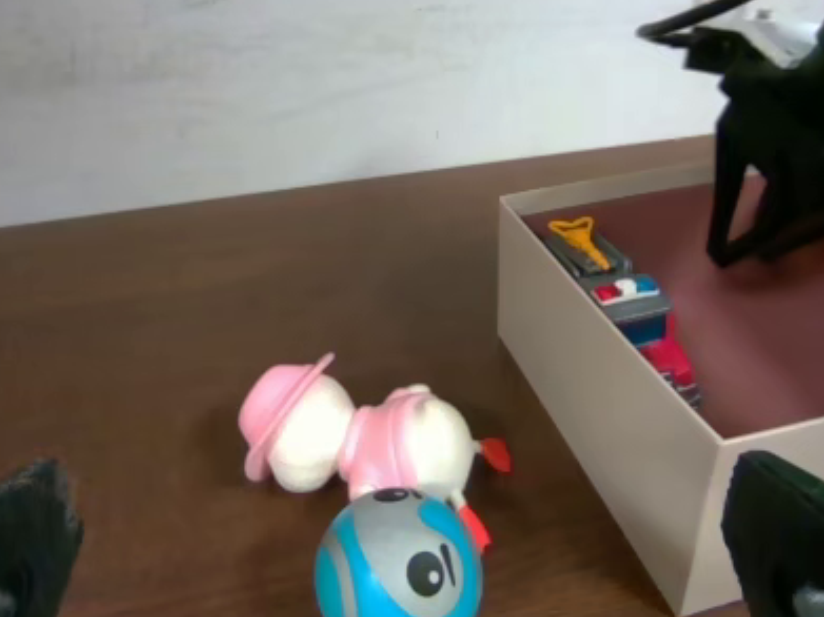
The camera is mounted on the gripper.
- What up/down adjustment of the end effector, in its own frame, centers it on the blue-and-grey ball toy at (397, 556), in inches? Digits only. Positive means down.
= 4.5
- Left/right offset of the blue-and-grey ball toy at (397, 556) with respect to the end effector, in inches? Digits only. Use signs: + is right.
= -0.1
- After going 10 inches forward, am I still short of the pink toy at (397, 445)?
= nope
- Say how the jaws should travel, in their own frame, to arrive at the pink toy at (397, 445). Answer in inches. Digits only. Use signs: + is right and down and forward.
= -0.2, 4.9, 5.9
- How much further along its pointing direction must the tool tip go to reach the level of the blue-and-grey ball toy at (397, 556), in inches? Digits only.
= 3.3
